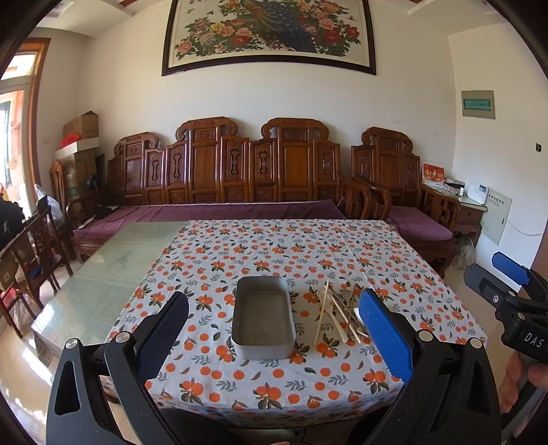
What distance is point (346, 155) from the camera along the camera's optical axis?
156.8 centimetres

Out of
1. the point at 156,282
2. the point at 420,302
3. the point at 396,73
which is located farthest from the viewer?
the point at 396,73

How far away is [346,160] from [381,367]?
1575 mm

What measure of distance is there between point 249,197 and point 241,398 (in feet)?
4.685

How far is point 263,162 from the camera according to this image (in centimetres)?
153.9

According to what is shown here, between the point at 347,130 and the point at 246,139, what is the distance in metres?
0.817

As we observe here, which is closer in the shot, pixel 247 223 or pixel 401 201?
pixel 247 223

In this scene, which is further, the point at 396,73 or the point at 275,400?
the point at 396,73

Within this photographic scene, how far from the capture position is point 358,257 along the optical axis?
695 mm

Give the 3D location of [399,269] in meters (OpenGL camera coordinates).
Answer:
(0.430, -0.125, -0.621)

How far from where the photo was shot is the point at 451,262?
1.341 meters

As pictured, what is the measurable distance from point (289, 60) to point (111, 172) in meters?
1.878

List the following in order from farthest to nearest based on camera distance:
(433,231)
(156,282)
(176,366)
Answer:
1. (433,231)
2. (156,282)
3. (176,366)

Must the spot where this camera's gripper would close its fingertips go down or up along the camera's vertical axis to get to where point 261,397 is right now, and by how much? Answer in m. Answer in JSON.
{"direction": "down", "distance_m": 0.254}

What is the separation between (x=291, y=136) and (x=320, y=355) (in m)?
1.497

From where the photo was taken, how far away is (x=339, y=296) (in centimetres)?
51.0

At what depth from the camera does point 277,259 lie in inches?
27.24

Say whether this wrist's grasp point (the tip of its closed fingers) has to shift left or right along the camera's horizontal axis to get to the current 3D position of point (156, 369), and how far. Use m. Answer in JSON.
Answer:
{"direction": "left", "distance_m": 0.051}

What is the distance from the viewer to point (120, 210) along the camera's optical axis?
57.07 inches

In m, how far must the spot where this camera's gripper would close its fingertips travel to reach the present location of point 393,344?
0.080

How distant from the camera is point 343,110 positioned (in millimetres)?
1428

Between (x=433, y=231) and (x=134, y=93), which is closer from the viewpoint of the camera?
(x=433, y=231)

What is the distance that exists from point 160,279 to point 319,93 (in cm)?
164.6

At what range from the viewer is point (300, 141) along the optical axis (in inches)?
59.05

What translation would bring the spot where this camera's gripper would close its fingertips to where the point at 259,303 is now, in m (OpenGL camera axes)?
(-0.035, -0.142, -0.375)

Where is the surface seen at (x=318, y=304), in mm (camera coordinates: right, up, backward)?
(113, -181, -507)

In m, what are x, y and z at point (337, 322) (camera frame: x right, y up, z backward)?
(0.147, -0.207, -0.443)
